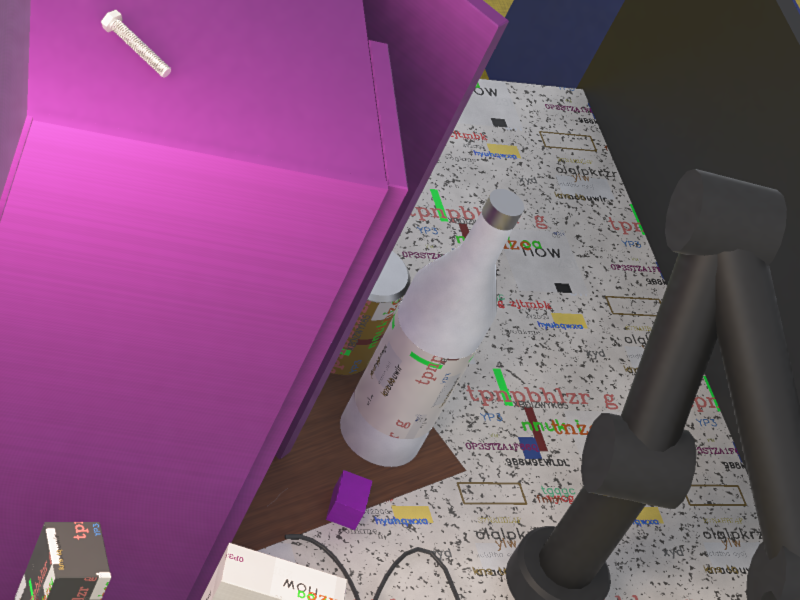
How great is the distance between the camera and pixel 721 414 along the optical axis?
207.7 cm

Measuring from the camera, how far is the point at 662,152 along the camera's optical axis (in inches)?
86.58

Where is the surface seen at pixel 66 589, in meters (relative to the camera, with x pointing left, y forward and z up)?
(0.229, 1.451, -0.198)

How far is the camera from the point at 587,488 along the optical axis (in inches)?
67.68

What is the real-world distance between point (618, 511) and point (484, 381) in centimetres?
29.4

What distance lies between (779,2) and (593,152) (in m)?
0.329

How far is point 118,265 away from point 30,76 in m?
0.142

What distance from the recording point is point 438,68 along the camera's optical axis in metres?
1.541

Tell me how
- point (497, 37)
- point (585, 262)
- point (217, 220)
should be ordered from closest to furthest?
point (217, 220) → point (497, 37) → point (585, 262)

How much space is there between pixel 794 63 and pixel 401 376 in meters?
0.508

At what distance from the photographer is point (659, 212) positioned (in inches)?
86.58

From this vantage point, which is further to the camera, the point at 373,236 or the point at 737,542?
the point at 737,542

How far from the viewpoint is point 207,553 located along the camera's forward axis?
5.251ft

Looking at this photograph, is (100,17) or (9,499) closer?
(100,17)

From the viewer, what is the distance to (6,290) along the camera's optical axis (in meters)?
1.367

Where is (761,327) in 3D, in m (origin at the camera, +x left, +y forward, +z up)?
(-0.281, 1.648, -0.021)

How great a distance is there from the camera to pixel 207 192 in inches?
51.94
